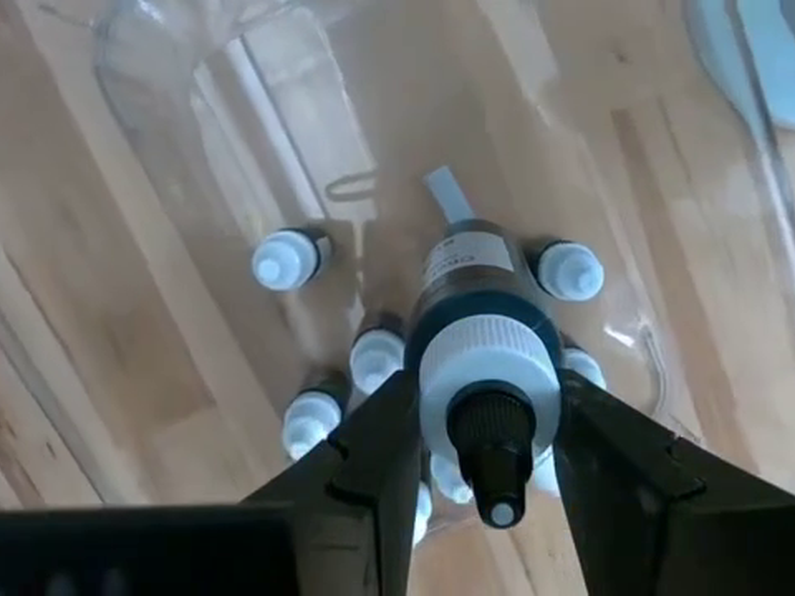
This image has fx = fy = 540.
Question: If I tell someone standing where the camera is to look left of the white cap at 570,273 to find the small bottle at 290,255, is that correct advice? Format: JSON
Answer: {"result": "yes"}

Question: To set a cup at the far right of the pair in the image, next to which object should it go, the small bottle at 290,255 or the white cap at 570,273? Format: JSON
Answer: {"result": "the white cap"}

